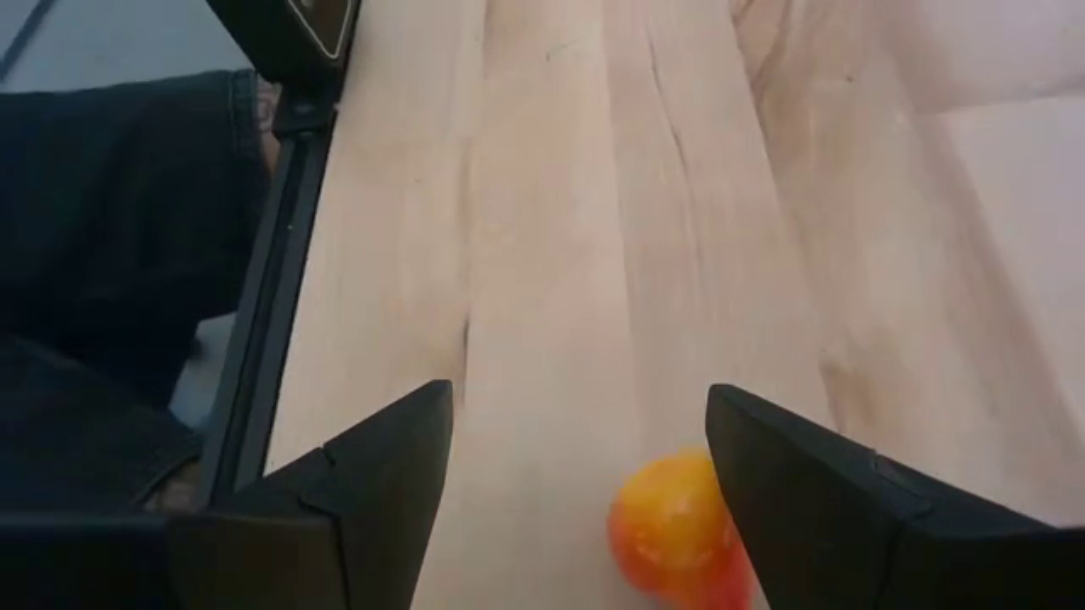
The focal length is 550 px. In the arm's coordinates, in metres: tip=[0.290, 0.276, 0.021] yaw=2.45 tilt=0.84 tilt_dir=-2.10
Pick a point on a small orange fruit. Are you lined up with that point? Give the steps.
Small orange fruit: pixel (673, 519)
Spot straight below the gripper: (605, 441)
Gap right in the image ≈ 0.014 m
Gap up in the image ≈ -0.021 m
Image right, in the arm's axes = (cos(yaw), sin(yaw)) = (cos(2.45), sin(2.45)) = (-0.770, 0.638)
Image up, in the arm's axes = (-sin(yaw), cos(yaw)) = (-0.638, -0.770)
Move = gap right * image right + gap up * image up = 0.014 * (-0.770, 0.638) + (-0.021) * (-0.638, -0.770) = (0.003, 0.025) m
New position = tip + move = (0.290, 0.276) + (0.003, 0.025) = (0.293, 0.301) m
Distance to move = sqrt(0.003^2 + 0.025^2) = 0.025 m
Lined up (within 0.02 m)? 0.025 >= 0.02, so no
